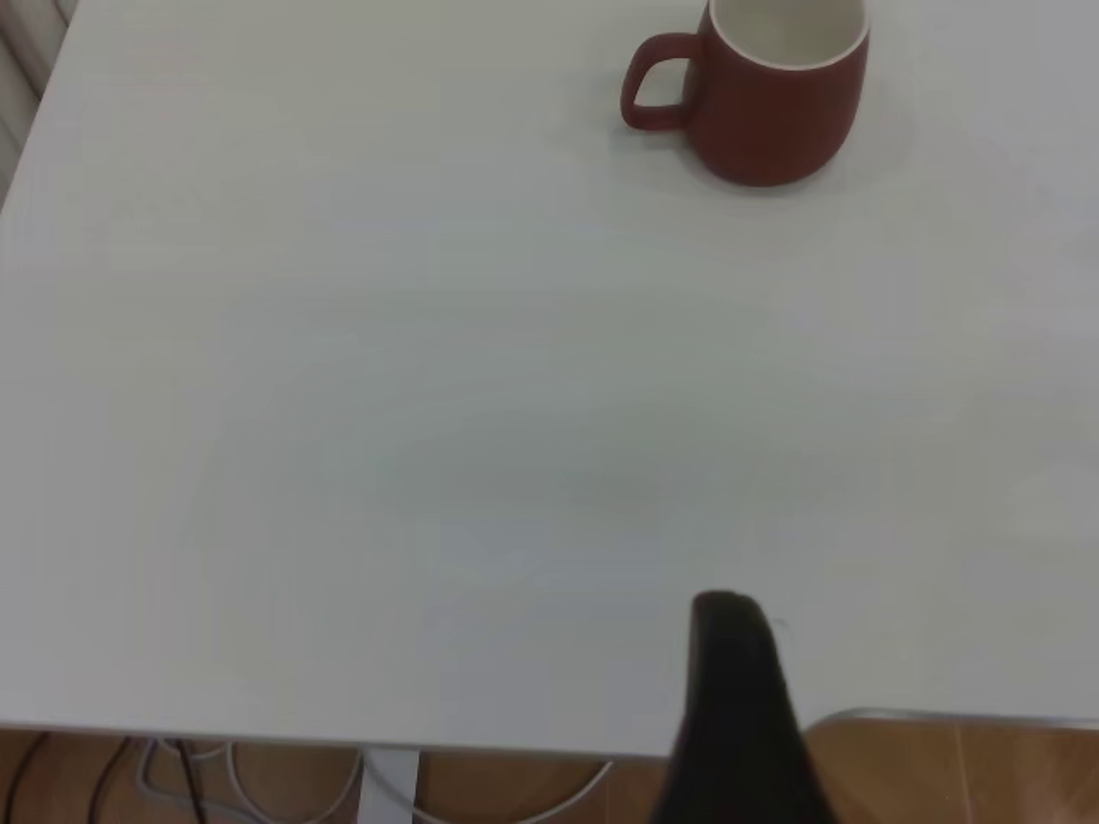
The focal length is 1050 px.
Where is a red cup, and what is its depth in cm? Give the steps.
Location: (773, 86)
Opposite edges: (622, 92), (859, 92)
Apparent size = 859 - 622 = 237 px
Physical size ~ 12.1 cm
Distance = focal length * physical size / apparent size = 1050 * 12.1 / 237 = 53.6 cm
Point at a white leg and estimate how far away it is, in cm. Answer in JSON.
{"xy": [399, 773], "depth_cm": 119.4}
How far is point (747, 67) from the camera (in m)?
0.501
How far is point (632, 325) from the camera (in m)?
0.547
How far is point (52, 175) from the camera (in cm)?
59.0
